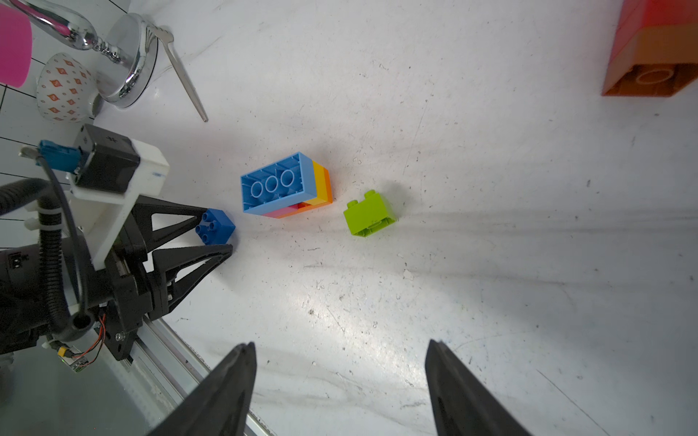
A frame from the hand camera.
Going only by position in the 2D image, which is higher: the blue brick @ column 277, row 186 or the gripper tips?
The blue brick @ column 277, row 186 is higher in the 2D image.
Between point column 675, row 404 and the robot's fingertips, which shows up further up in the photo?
In the photo, the robot's fingertips appear further up.
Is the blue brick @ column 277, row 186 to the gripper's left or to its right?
left
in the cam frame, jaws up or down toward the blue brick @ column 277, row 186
I'd say up.
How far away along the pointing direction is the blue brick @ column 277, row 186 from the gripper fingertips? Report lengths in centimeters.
Roughly 12.4 cm ahead of the tips.
